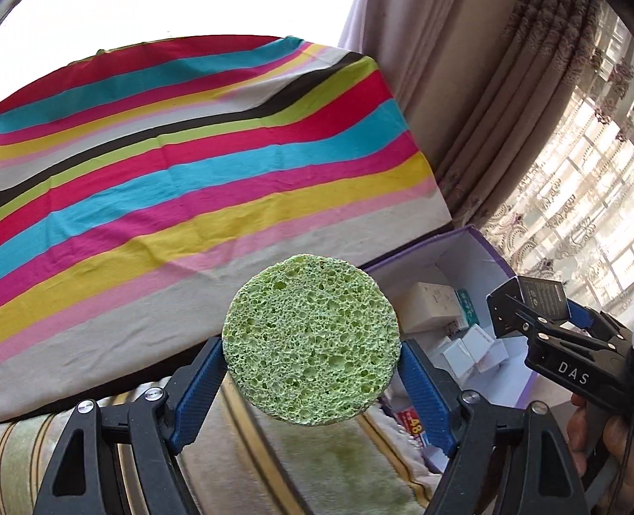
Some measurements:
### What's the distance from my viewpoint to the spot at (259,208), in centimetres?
Around 28.7 cm.

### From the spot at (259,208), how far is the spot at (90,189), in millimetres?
Around 235 mm, point to point.

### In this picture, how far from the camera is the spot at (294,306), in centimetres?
Estimated at 11.3 cm.

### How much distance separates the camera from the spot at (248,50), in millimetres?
Around 488 mm.

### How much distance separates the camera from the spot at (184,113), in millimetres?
That's 401 mm.

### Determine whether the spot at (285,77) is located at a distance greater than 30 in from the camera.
no

